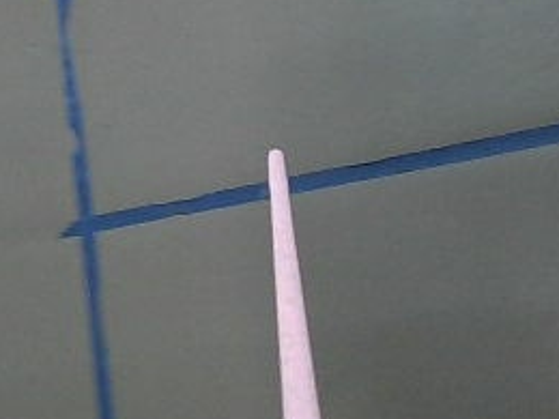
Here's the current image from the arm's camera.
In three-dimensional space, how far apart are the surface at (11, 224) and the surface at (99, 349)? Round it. approx. 10 cm
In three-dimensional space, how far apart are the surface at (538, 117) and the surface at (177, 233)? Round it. approx. 21 cm
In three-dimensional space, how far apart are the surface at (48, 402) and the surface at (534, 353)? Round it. approx. 28 cm
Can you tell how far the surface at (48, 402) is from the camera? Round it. approx. 58 cm
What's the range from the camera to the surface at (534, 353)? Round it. approx. 51 cm
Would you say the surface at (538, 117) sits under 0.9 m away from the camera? yes
